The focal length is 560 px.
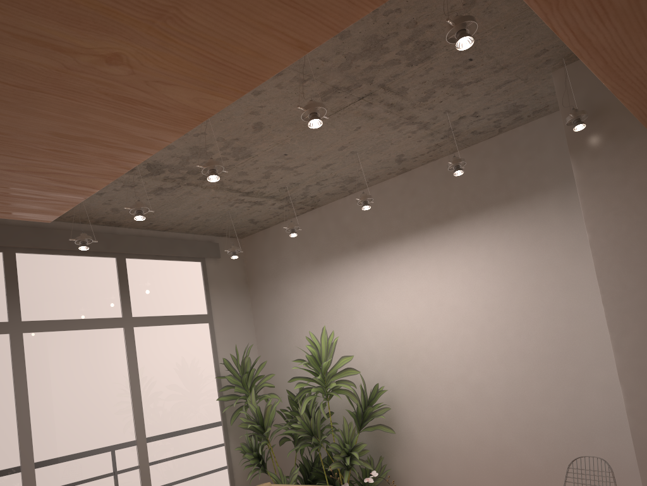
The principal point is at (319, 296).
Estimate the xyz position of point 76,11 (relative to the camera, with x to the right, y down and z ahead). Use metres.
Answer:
(-0.56, -0.65, 1.28)

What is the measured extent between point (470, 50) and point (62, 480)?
447 centimetres

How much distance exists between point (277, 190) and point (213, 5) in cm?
384

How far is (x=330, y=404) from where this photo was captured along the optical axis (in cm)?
585

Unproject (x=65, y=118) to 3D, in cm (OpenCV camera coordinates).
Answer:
(-79, -56, 174)

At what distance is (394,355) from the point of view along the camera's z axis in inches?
210

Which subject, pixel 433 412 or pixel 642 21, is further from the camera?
pixel 433 412

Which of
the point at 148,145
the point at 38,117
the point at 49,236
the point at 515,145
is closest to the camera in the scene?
the point at 38,117

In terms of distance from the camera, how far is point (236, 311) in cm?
646

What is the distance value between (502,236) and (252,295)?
3102 millimetres

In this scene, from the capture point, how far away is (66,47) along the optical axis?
1399mm

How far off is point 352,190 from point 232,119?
209cm

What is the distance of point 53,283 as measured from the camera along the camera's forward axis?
4.93 meters

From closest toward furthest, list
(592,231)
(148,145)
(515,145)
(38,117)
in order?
(38,117) → (148,145) → (592,231) → (515,145)

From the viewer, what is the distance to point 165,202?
501cm

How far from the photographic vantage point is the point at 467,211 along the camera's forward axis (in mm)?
4821

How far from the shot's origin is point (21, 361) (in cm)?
460

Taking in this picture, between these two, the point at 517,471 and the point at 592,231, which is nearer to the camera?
the point at 592,231

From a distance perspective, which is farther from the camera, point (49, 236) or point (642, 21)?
point (49, 236)

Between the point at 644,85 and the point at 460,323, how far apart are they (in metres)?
2.59

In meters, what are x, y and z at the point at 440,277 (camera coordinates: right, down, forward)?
(1.08, -0.18, 5.00)

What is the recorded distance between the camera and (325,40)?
1.54 m

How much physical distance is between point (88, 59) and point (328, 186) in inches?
154
